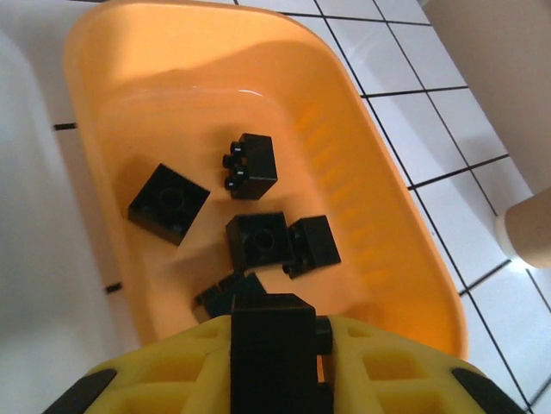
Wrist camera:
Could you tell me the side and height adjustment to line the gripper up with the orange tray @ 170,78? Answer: left by 7 cm; up by 5 cm
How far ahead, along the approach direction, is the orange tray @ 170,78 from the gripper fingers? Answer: approx. 17 cm
